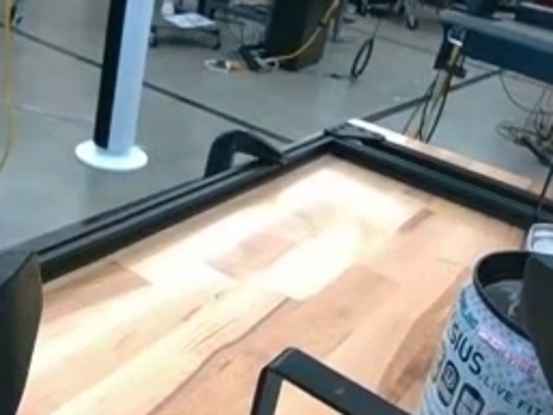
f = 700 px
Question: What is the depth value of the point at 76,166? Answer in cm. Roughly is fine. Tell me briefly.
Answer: The range from the camera to the point at 76,166 is 244 cm.

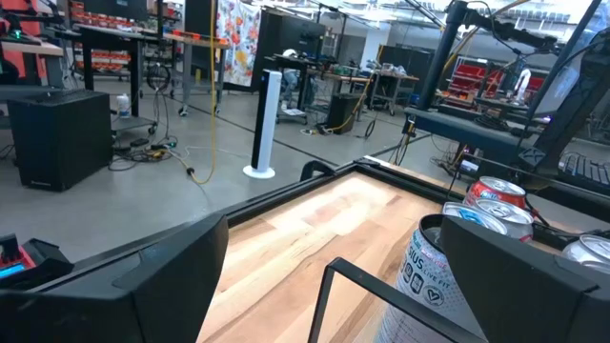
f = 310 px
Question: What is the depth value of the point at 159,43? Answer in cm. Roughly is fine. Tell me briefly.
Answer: The range from the camera to the point at 159,43 is 311 cm.

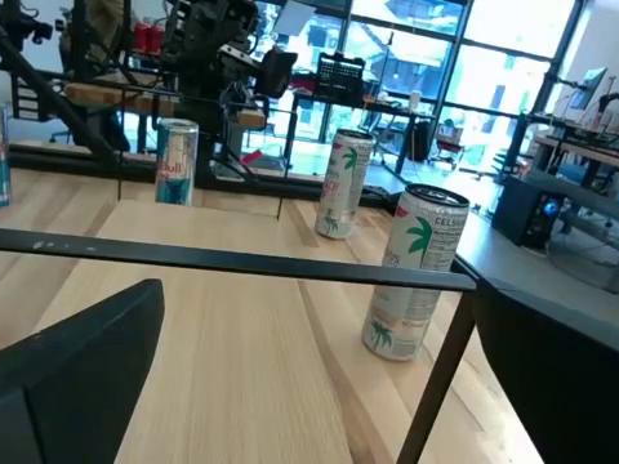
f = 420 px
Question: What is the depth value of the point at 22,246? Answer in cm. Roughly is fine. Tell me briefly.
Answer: The range from the camera to the point at 22,246 is 11 cm.

